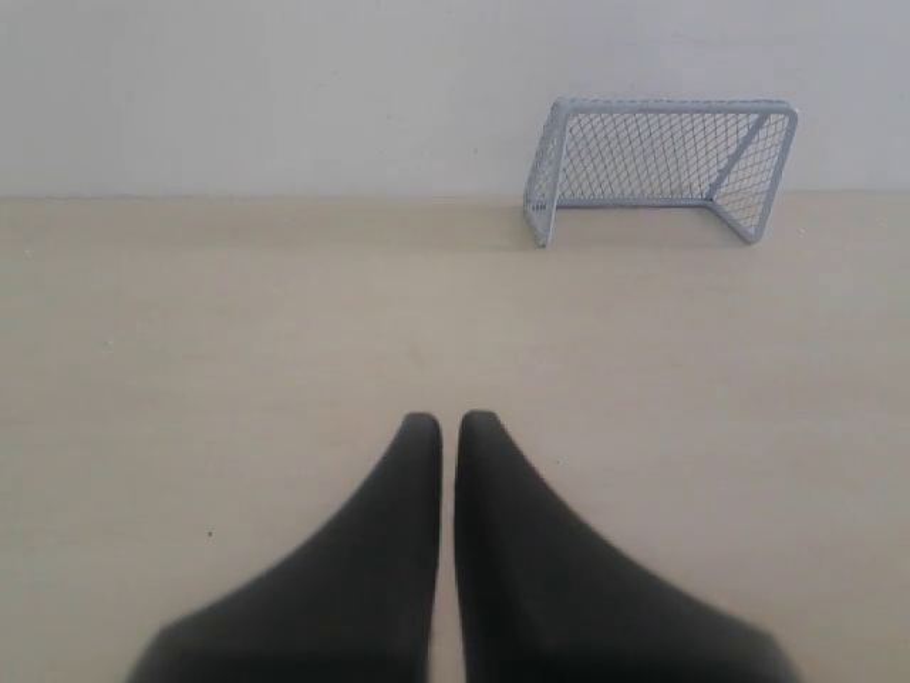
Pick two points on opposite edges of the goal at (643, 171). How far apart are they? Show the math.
True size: about 21.9 cm
Edge pixels: (531, 171), (781, 173)
Size in pixels = sqrt((781 - 531)^2 + (173 - 171)^2) = 250 px
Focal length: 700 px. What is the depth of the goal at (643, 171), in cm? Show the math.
Depth = focal length * true size / size in pixels = 700 * 21.9 / 250 = 61.3 cm
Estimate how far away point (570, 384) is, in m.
0.44
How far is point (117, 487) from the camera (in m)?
0.35
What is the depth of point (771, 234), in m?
0.66
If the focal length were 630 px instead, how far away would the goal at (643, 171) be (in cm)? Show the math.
Depth = focal length * true size / size in pixels = 630 * 21.9 / 250 = 55.2 cm
